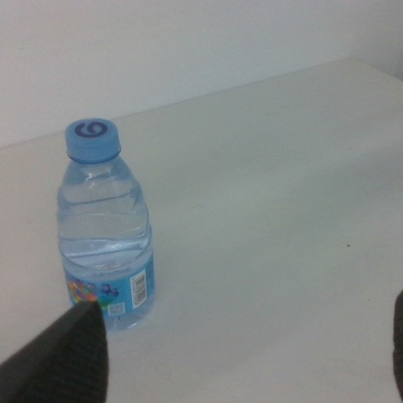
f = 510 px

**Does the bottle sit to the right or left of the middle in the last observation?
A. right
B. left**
B. left

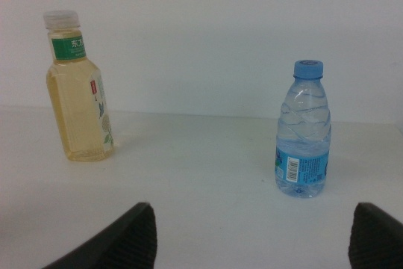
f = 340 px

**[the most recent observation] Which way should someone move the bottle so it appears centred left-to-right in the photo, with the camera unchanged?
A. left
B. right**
A. left

